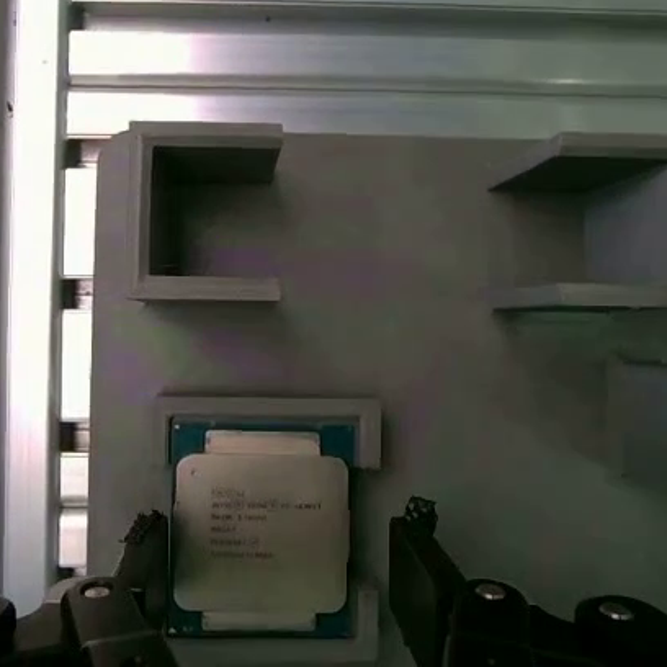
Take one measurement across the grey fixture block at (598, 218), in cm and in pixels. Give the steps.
Actual span ≈ 3.9 cm
Endpoints: (597, 134), (600, 307)
Span in pixels = √((600 - 597)² + (307 - 134)²) = 173 px
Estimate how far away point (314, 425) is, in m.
0.163
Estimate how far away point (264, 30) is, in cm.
18.8
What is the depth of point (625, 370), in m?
0.173
